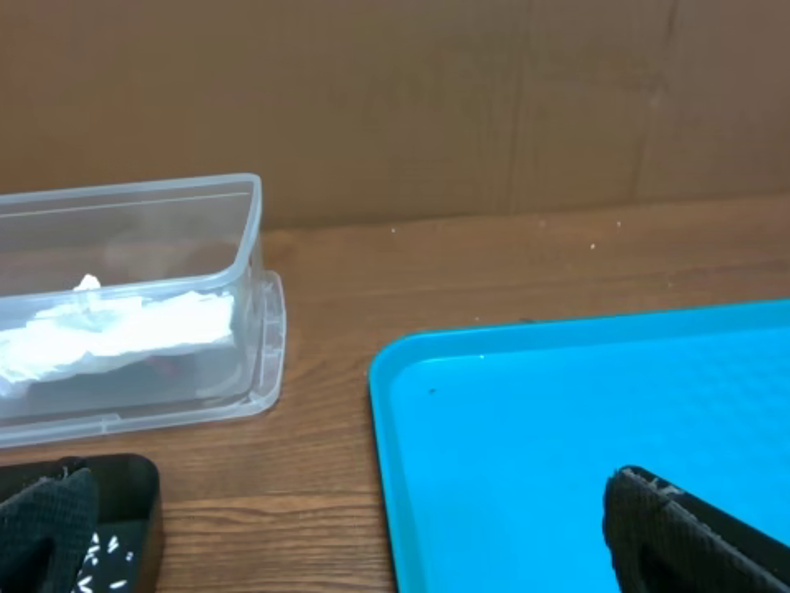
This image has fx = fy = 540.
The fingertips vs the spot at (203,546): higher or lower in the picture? Higher.
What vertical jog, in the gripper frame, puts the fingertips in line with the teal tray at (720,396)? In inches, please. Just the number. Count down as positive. 5.1
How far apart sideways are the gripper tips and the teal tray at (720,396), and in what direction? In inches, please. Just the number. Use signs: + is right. 9.1
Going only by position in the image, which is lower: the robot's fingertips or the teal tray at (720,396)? The robot's fingertips.
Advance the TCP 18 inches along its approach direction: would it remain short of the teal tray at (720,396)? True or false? False.
